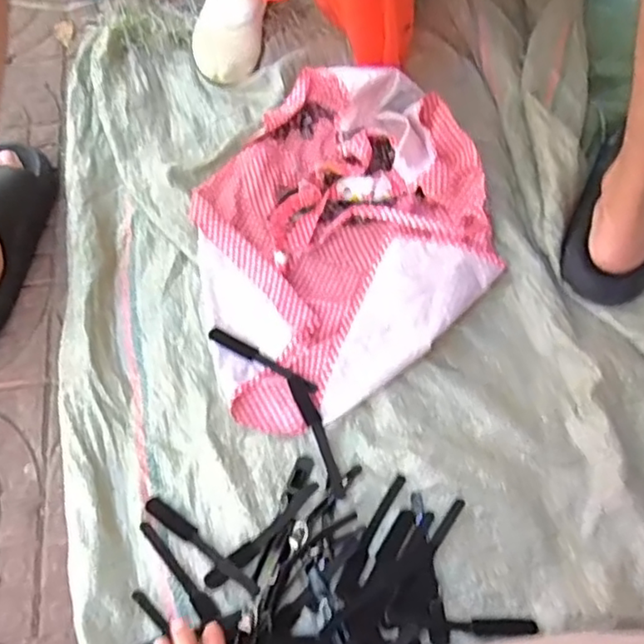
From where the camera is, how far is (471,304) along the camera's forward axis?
2.276 ft

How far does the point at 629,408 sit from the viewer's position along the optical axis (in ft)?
2.107

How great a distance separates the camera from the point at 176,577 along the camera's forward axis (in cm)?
56.6

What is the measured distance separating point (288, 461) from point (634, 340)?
39.3 cm

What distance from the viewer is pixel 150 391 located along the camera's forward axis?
0.663 metres

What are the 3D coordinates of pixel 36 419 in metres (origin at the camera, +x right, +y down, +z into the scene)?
(-0.299, 0.102, 0.657)

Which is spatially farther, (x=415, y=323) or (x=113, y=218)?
(x=113, y=218)

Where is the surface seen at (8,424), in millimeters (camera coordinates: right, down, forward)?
(-327, 107, 655)

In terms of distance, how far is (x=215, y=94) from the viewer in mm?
872

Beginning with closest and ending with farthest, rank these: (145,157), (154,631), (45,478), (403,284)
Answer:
(154,631) < (45,478) < (403,284) < (145,157)

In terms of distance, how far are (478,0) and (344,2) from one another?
0.240 meters

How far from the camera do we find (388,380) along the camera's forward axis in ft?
2.131

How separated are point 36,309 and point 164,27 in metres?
0.467

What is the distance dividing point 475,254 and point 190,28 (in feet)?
1.817

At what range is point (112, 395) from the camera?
65.8 centimetres

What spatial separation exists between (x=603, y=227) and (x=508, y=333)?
0.505ft

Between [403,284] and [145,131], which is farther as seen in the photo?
[145,131]

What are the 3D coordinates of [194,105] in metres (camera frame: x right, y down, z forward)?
(-0.176, -0.299, 0.865)

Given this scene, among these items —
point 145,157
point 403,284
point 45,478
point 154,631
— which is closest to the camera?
point 154,631

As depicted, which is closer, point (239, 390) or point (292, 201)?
point (239, 390)

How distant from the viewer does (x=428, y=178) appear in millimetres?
751

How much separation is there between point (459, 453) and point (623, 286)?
27.8 cm

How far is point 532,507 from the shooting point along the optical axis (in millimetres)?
610
